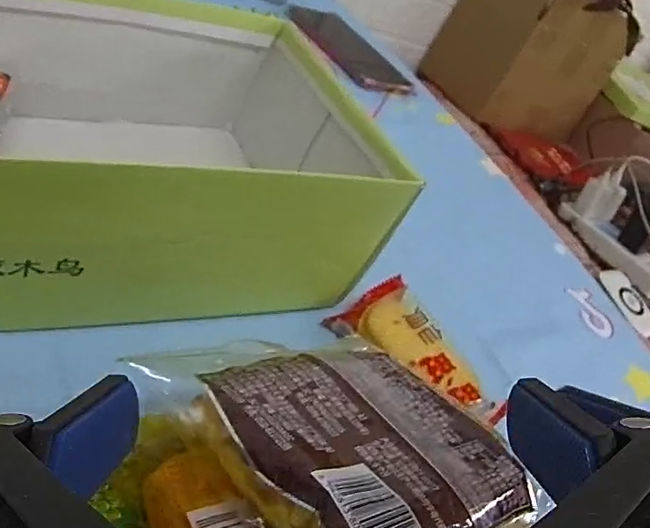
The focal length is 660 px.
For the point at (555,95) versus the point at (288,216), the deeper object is the point at (555,95).
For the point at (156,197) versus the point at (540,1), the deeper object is the point at (540,1).
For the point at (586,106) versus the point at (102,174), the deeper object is the point at (586,106).
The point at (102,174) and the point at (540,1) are 79.5 centimetres apart.
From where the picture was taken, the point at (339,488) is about 14.4 centimetres away.
